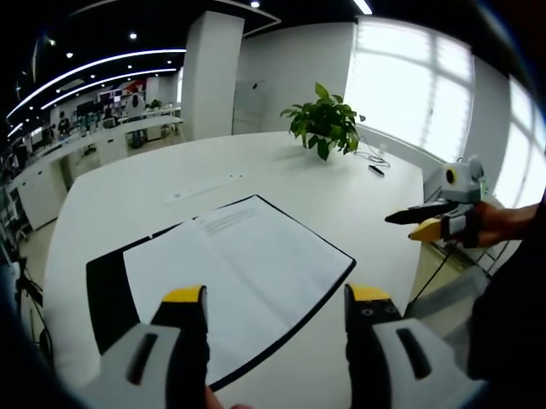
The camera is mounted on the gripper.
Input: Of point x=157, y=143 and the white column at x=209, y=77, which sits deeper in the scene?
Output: Point x=157, y=143.
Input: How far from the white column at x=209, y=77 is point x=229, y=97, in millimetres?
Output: 539 millimeters.
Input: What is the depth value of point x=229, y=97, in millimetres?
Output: 2519 millimeters.
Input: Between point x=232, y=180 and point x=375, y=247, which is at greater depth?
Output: Point x=232, y=180.
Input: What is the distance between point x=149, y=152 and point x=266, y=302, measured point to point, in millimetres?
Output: 936 millimeters.
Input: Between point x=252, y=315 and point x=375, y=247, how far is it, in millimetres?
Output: 319 millimeters.
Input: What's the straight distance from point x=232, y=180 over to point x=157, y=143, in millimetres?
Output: 4231 millimeters.
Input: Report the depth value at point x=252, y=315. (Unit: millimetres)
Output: 217 millimeters.
